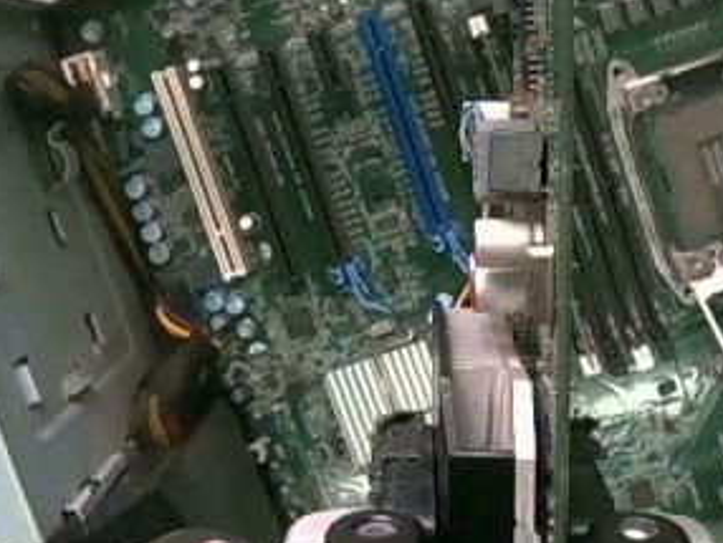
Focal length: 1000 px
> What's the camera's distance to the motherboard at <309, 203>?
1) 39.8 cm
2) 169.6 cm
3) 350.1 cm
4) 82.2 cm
1
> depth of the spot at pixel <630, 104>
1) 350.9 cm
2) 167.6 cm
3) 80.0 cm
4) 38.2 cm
4
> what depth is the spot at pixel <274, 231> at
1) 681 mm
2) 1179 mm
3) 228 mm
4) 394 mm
4
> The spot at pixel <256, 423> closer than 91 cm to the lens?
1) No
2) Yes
2
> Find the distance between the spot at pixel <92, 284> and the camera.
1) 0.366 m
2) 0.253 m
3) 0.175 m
1
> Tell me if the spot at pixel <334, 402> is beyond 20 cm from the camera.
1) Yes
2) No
1
